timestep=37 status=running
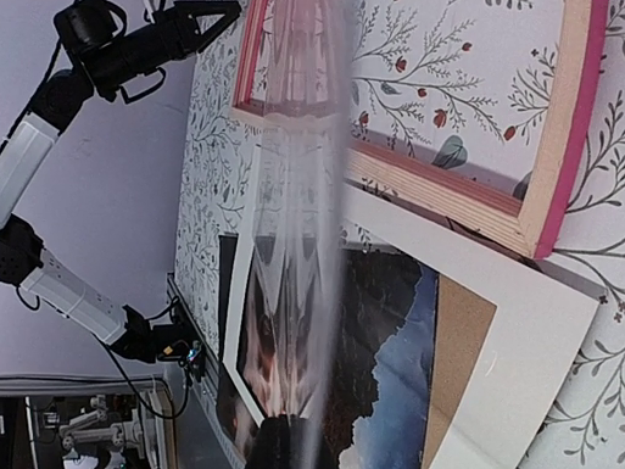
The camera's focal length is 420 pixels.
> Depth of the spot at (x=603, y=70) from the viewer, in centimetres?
14.8
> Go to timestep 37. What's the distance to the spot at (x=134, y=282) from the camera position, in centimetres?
86.9
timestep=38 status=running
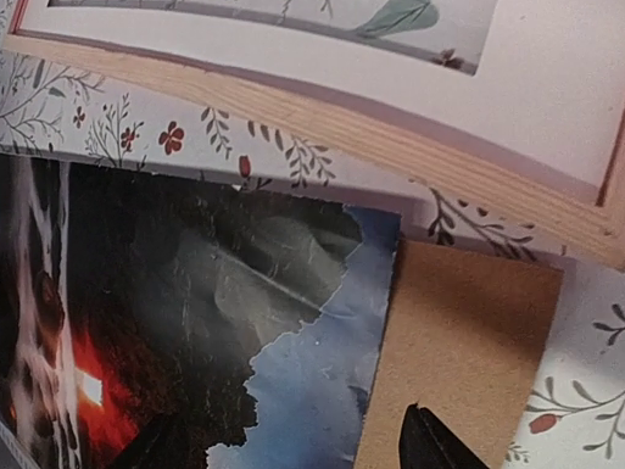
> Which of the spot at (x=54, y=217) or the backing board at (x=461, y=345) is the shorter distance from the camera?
backing board at (x=461, y=345)
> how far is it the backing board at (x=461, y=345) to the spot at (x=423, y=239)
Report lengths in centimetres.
3.9
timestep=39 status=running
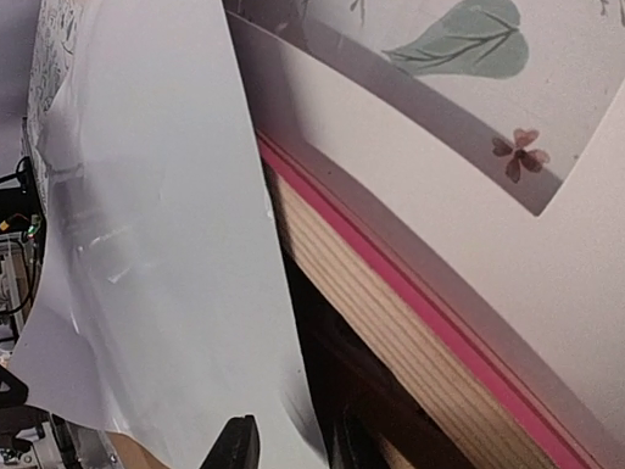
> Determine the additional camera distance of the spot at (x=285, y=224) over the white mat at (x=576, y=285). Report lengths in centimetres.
3.5
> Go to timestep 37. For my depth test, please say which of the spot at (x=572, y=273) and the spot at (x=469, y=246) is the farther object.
spot at (x=469, y=246)
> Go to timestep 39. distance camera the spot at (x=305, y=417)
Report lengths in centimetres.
11.4
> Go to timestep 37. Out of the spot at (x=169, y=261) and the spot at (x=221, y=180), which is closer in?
spot at (x=221, y=180)
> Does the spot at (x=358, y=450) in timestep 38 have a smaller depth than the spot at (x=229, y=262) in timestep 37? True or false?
True.
